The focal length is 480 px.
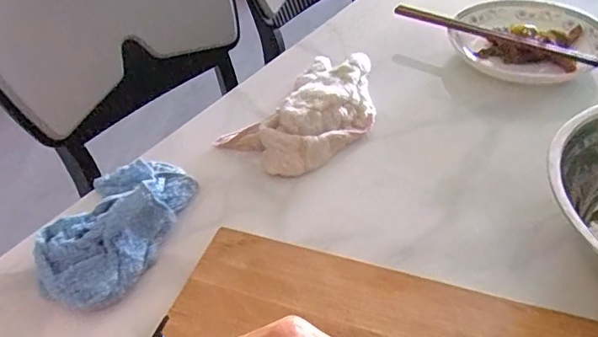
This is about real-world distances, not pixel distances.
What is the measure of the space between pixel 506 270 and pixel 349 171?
0.156 metres

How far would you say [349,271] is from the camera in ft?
1.131

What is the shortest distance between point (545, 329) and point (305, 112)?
265mm

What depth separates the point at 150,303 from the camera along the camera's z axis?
37.0 centimetres

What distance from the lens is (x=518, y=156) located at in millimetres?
447

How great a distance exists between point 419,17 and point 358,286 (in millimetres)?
388

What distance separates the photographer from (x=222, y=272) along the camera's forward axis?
350 mm

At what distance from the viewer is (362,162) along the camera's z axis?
455 millimetres

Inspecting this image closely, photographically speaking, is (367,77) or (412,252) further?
(367,77)

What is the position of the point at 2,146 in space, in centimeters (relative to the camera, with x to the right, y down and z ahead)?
(-111.7, -8.4, 182.3)

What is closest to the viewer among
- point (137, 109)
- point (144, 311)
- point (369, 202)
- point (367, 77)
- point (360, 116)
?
point (144, 311)

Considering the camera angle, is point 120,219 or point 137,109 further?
point 137,109

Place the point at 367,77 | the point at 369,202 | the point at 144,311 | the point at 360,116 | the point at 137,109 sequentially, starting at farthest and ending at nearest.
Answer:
the point at 137,109 → the point at 367,77 → the point at 360,116 → the point at 369,202 → the point at 144,311

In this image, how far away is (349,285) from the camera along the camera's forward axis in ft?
1.104

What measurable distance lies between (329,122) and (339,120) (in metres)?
0.016

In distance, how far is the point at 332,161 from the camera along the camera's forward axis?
462 millimetres

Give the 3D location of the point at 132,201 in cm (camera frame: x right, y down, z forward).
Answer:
(-13.3, 2.7, 38.7)

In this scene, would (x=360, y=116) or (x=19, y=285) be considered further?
(x=360, y=116)

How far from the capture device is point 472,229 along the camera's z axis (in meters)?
0.396

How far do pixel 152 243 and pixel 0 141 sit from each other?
1.777 m

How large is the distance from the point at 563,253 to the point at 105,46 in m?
0.885

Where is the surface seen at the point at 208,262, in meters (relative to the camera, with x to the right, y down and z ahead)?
(-0.067, 0.070, 0.358)

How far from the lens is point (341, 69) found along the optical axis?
524 millimetres
